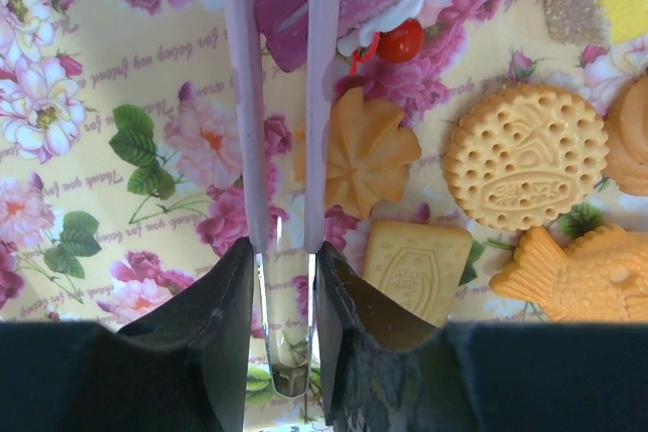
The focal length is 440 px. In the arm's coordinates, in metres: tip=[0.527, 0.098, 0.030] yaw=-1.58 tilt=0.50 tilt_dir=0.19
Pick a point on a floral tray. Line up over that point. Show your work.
Floral tray: at (43, 87)
Going straight down, the gripper lands at: (290, 228)
Gap right in the picture ~ -0.086 m
Gap up in the picture ~ 0.052 m
Picture right, in the arm's axes = (cos(yaw), sin(yaw)) = (cos(-1.58), sin(-1.58)) = (-0.009, -1.000)
Picture up, in the arm's axes = (-sin(yaw), cos(yaw)) = (1.000, -0.009)
Move = gap right * picture right + gap up * picture up = -0.086 * (-0.009, -1.000) + 0.052 * (1.000, -0.009) = (0.053, 0.086) m
Target = tip + move = (0.527, 0.098) + (0.053, 0.086) = (0.580, 0.184) m
Distance to move = sqrt(0.053**2 + 0.086**2) = 0.101 m
Already lined up (within 0.02 m)? 0.101 >= 0.02, so no
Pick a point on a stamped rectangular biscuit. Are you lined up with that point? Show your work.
Stamped rectangular biscuit: at (417, 253)
Going straight down, the gripper lands at: (290, 228)
Gap right in the picture ~ 0.046 m
Gap up in the picture ~ -0.004 m
Picture right, in the arm's axes = (cos(yaw), sin(yaw)) = (cos(-1.58), sin(-1.58)) = (-0.009, -1.000)
Picture up, in the arm's axes = (-sin(yaw), cos(yaw)) = (1.000, -0.009)
Move = gap right * picture right + gap up * picture up = 0.046 * (-0.009, -1.000) + (-0.004) * (1.000, -0.009) = (-0.004, -0.046) m
Target = tip + move = (0.527, 0.098) + (-0.004, -0.046) = (0.523, 0.052) m
Distance to move = sqrt((-0.004)**2 + (-0.046)**2) = 0.046 m
Lined up (within 0.02 m)? 0.046 >= 0.02, so no
